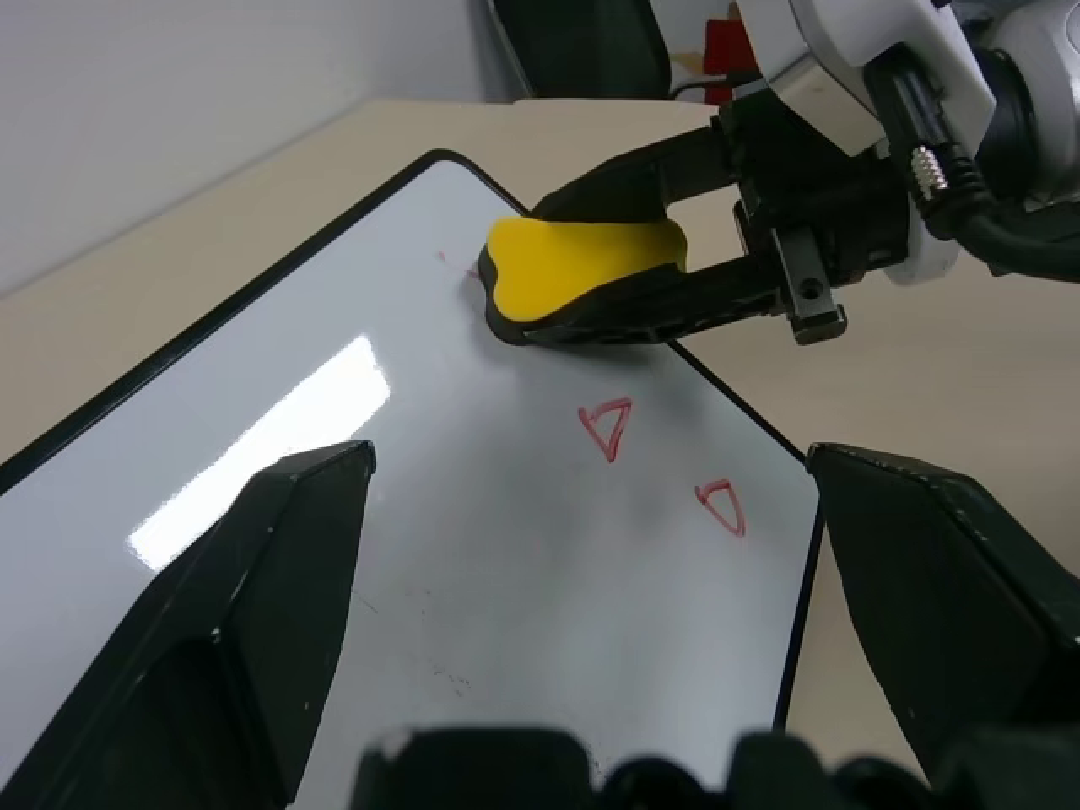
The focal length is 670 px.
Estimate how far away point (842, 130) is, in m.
0.144
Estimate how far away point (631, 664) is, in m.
0.176
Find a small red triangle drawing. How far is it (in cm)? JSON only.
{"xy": [610, 448], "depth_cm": 20.5}
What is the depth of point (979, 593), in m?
0.066
